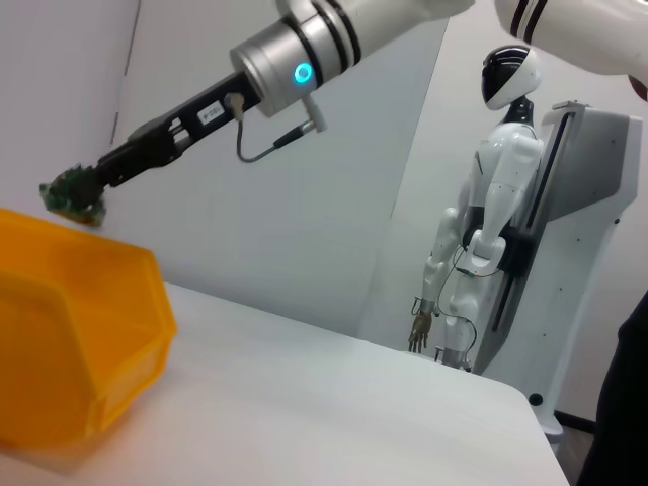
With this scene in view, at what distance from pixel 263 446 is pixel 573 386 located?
241.5 cm

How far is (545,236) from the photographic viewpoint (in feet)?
6.440

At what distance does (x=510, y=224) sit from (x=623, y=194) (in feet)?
1.096

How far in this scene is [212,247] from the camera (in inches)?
34.34

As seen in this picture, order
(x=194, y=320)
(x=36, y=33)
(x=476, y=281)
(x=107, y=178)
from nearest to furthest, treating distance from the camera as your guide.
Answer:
(x=107, y=178)
(x=36, y=33)
(x=194, y=320)
(x=476, y=281)

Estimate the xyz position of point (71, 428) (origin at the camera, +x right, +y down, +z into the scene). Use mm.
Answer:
(-155, 116, 393)

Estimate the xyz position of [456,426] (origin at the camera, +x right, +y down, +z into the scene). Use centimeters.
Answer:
(14.0, 18.3, 62.5)

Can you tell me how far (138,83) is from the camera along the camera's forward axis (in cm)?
84.9

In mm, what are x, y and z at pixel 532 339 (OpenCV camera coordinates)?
(704, 308, 2028)

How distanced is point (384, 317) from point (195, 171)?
1883mm

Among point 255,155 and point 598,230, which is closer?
point 255,155

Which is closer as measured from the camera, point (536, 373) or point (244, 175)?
point (244, 175)

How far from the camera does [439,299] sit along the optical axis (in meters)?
2.283

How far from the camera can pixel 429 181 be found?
2510 millimetres

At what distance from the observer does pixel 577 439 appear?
261.0 cm

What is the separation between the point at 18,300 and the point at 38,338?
0.027 m

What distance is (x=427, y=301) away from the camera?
2.405m

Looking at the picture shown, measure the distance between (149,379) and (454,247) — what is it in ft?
6.145

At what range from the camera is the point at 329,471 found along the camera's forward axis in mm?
482

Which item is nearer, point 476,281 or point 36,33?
point 36,33

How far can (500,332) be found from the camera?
6.684 feet

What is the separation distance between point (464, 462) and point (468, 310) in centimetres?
140.4

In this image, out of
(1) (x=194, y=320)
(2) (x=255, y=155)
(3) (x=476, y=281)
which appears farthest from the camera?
(3) (x=476, y=281)
